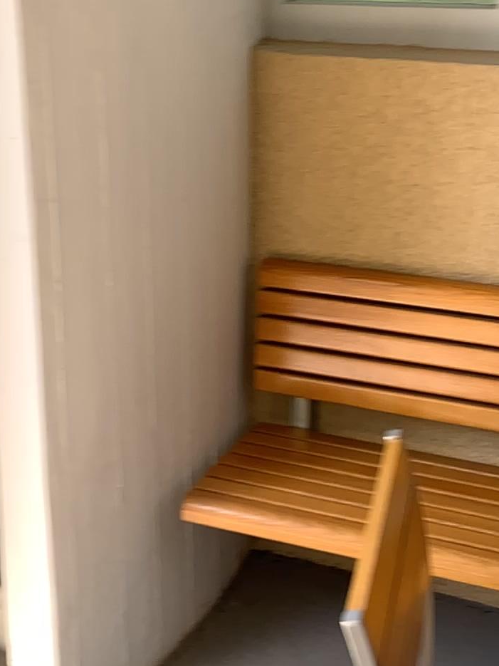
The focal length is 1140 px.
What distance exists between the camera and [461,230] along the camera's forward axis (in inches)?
95.0

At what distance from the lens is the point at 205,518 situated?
233cm

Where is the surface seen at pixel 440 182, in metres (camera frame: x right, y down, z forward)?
(0.40, -0.32, 2.39)

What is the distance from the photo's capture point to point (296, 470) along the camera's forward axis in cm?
242

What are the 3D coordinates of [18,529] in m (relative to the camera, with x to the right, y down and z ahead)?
(-0.44, 0.37, 2.19)

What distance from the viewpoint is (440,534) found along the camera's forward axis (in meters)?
2.18

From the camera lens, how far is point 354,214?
248cm

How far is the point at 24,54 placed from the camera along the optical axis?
1802mm

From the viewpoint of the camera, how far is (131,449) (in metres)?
2.26

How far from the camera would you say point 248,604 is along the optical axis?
8.72 ft

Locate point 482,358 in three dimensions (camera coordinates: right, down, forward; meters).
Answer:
(0.49, 0.05, 2.41)

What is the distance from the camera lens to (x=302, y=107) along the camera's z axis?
2.43m
